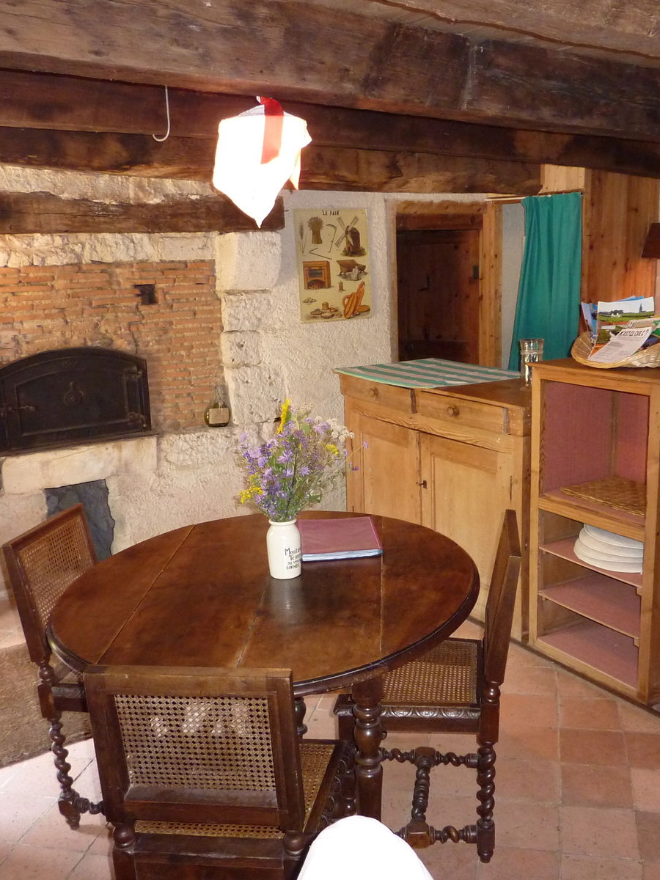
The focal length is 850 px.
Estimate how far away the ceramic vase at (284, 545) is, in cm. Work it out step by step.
Endpoints: (282, 521), (286, 579)
True span ≈ 15.4 cm
Apparent span = √((286 - 282)² + (579 - 521)²) = 58 px
Depth = focal length · true span / apparent span = 850 · 15.4 / 58 = 225.7 cm
